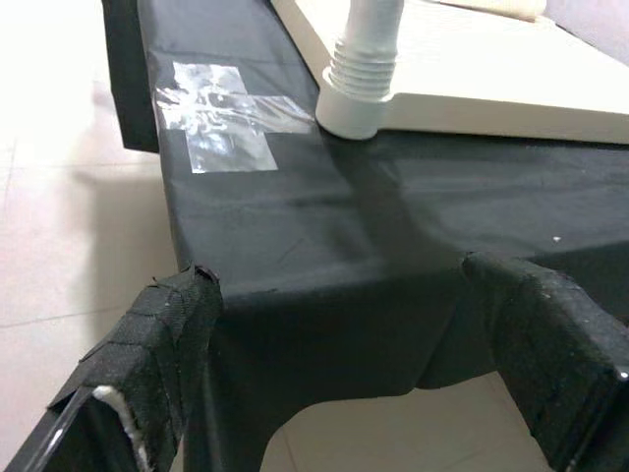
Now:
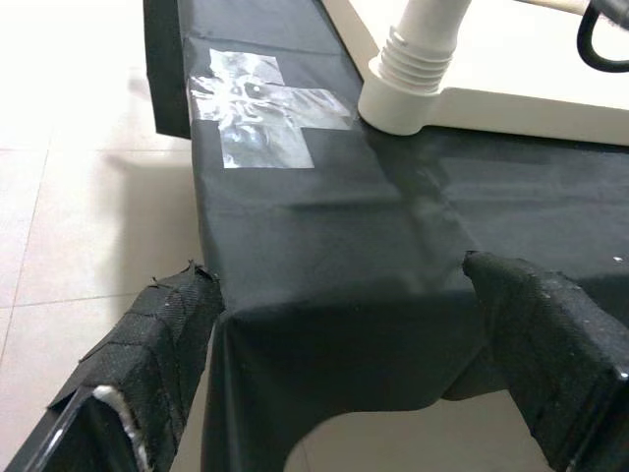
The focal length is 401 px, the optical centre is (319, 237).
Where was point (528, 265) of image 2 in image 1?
on the gripper
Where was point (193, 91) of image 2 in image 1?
moved
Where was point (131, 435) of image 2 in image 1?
on the gripper
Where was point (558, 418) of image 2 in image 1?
on the gripper
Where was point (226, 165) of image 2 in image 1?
moved
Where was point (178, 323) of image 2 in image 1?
on the gripper
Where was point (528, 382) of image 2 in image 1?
on the gripper
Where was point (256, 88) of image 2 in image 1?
moved
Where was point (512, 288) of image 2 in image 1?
on the gripper
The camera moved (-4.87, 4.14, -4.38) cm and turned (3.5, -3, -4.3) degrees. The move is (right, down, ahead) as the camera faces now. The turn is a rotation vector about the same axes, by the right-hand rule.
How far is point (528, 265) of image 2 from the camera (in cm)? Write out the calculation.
In image 1: it moves with the camera, so can't triangulate
Depth: about 8.7 cm
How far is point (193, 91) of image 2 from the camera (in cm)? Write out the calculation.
In image 1: it moved, so can't triangulate
Depth: about 25.7 cm
